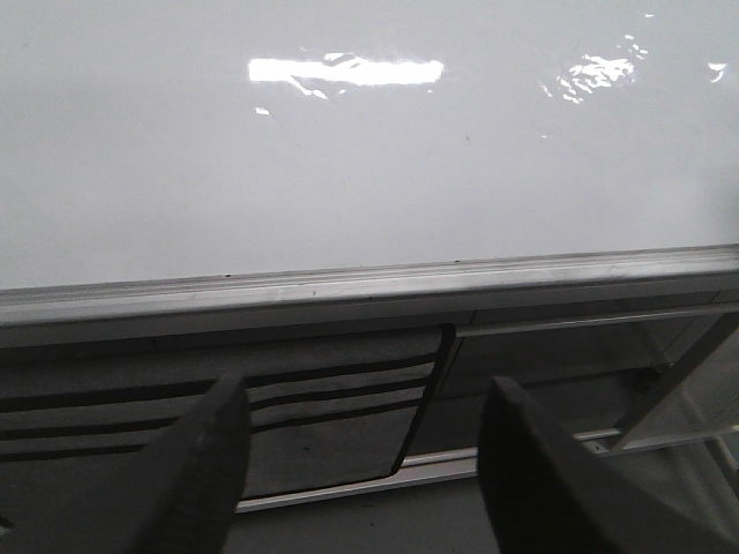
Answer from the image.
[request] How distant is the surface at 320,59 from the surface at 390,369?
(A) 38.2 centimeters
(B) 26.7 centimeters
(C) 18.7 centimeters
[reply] (B) 26.7 centimeters
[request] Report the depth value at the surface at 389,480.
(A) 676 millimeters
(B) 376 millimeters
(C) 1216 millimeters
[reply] (A) 676 millimeters
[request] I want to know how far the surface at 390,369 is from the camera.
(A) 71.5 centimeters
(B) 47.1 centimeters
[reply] (B) 47.1 centimeters
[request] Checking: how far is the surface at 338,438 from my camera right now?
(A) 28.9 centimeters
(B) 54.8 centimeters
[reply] (B) 54.8 centimeters
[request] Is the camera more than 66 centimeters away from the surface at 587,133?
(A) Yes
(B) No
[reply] (B) No
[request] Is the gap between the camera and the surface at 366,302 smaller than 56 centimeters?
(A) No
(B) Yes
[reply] (B) Yes
